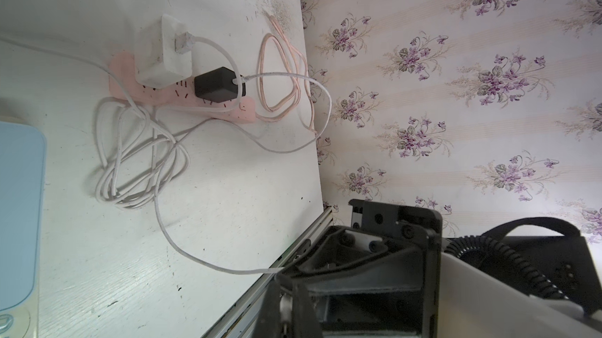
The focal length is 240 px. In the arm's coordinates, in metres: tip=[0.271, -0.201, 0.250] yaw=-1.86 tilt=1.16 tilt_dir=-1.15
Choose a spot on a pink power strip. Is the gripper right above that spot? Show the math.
Pink power strip: pixel (188, 101)
Where the gripper would land: (59, 244)
Gap right in the image ≈ 0.101 m
Gap up in the image ≈ 0.161 m
Image right, in the arm's axes = (cos(yaw), sin(yaw)) = (cos(-1.86), sin(-1.86)) = (-0.285, -0.958)
Image up, in the arm's axes = (-sin(yaw), cos(yaw)) = (0.958, -0.285)
Move = gap right × image right + gap up × image up = 0.101 × (-0.285, -0.958) + 0.161 × (0.958, -0.285) = (0.125, -0.143) m
Goal = tip + move = (0.271, -0.201) + (0.125, -0.143) = (0.396, -0.344) m
Distance to move = √(0.125² + (-0.143)²) = 0.190 m
Lined up (within 0.02 m)? 0.190 ≥ 0.02, so no
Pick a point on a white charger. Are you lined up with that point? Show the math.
White charger: pixel (165, 52)
Where the gripper would land: (59, 244)
Gap right in the image ≈ 0.030 m
Gap up in the image ≈ 0.169 m
Image right, in the arm's axes = (cos(yaw), sin(yaw)) = (cos(-1.86), sin(-1.86)) = (-0.285, -0.958)
Image up, in the arm's axes = (-sin(yaw), cos(yaw)) = (0.958, -0.285)
Move = gap right × image right + gap up × image up = 0.030 × (-0.285, -0.958) + 0.169 × (0.958, -0.285) = (0.153, -0.077) m
Goal = tip + move = (0.271, -0.201) + (0.153, -0.077) = (0.424, -0.278) m
Distance to move = √(0.153² + (-0.077)²) = 0.171 m
Lined up (within 0.02 m)? 0.171 ≥ 0.02, so no
